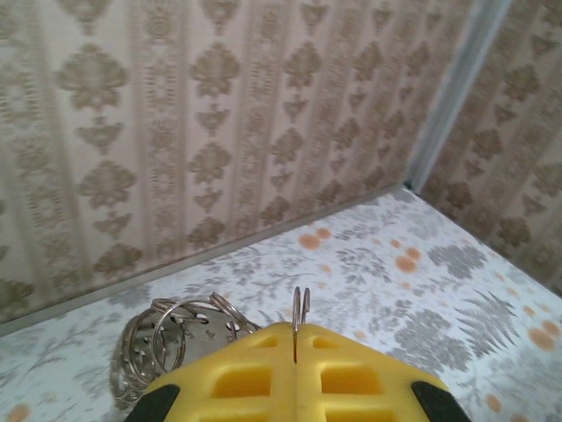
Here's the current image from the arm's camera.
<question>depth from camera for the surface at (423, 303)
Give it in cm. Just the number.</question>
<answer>61.4</answer>
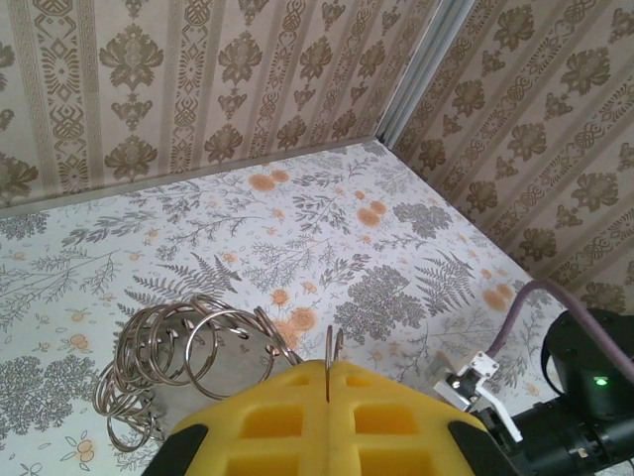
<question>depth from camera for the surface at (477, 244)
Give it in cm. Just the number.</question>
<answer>69.8</answer>
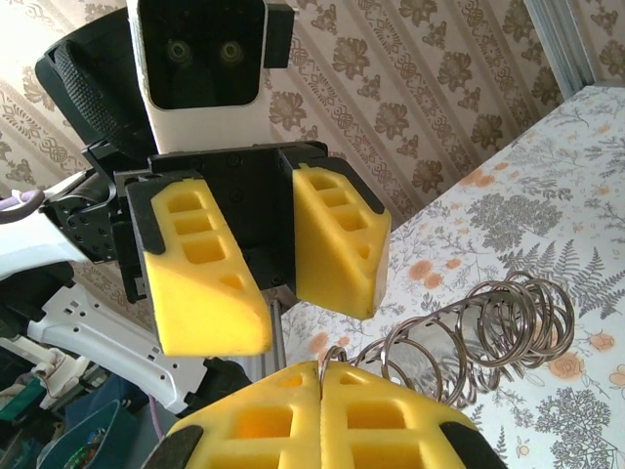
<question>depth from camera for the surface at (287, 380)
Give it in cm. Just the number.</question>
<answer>8.0</answer>
